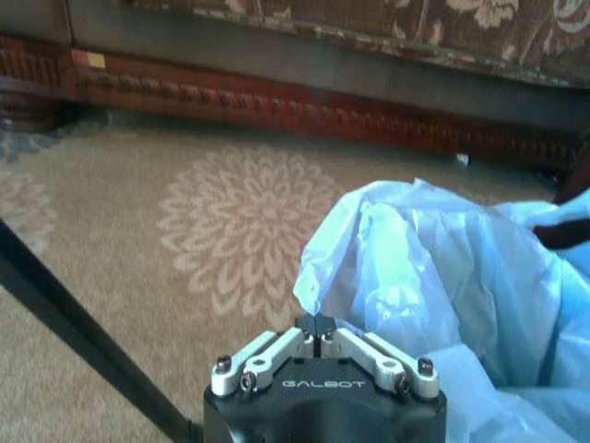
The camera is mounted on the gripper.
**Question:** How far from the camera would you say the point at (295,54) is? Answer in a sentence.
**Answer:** The range from the camera to the point at (295,54) is 66cm.

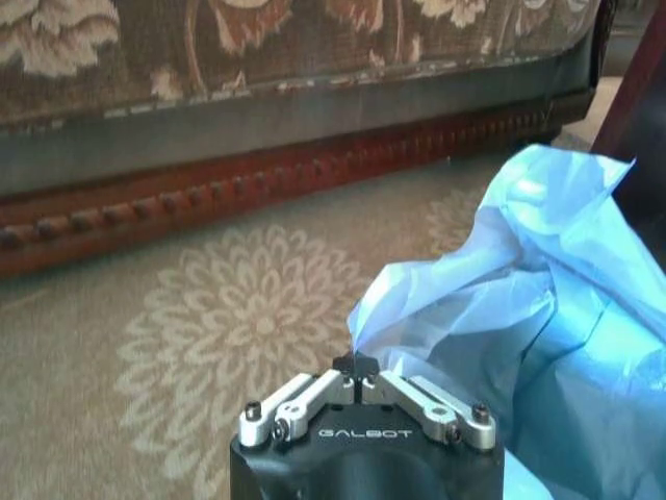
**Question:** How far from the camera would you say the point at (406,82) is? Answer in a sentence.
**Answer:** The range from the camera to the point at (406,82) is 72cm.

